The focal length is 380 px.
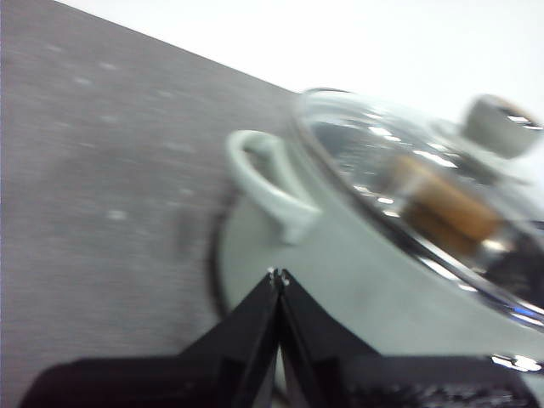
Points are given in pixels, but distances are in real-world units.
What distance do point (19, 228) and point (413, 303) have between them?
0.807 ft

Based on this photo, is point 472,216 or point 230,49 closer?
point 472,216

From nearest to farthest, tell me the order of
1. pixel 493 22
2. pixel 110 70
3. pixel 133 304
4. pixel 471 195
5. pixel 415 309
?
pixel 415 309, pixel 133 304, pixel 471 195, pixel 110 70, pixel 493 22

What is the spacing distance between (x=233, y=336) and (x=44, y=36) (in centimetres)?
55.9

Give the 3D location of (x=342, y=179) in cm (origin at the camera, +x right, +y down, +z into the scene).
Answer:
(3.0, -1.2, 17.9)

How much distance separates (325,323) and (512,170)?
180 mm

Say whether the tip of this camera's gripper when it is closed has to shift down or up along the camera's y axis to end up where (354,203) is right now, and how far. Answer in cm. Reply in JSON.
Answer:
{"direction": "up", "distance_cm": 2.7}

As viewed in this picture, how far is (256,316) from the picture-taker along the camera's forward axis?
3.80 inches

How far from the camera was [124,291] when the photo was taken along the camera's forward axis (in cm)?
25.1

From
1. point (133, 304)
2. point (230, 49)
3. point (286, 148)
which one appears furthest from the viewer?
point (230, 49)

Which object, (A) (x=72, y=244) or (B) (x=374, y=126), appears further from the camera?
(B) (x=374, y=126)

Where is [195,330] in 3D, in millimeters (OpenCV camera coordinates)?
(-53, 82, 251)

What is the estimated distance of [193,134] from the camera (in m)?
0.458

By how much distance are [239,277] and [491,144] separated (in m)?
0.171

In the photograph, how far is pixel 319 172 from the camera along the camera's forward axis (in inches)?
7.43

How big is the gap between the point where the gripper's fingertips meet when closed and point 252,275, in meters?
0.104

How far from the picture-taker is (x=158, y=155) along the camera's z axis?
39.2 centimetres

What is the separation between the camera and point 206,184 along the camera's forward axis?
0.387 metres

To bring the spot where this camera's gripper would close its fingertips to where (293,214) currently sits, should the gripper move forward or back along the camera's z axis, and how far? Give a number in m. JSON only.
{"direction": "forward", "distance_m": 0.052}

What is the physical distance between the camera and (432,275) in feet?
0.533

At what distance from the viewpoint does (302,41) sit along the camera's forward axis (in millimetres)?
742

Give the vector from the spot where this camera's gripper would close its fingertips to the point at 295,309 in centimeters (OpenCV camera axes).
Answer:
(0.4, 0.0, -3.3)

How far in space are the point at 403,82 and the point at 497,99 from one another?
66.0 cm

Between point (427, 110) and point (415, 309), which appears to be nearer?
point (415, 309)

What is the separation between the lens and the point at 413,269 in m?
0.164

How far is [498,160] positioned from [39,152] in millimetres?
338

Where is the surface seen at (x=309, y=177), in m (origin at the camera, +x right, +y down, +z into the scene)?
(0.016, -0.014, 0.192)
